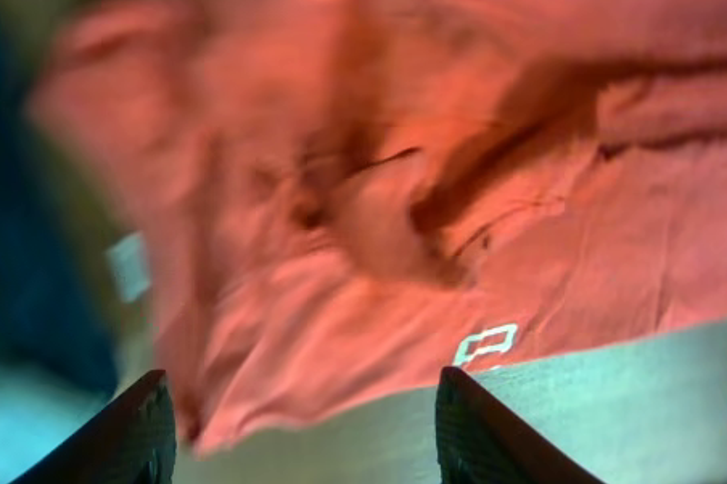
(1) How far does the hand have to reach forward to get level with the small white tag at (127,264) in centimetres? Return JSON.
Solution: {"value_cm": 15.8}
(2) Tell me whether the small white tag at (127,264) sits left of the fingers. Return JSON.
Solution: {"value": true}
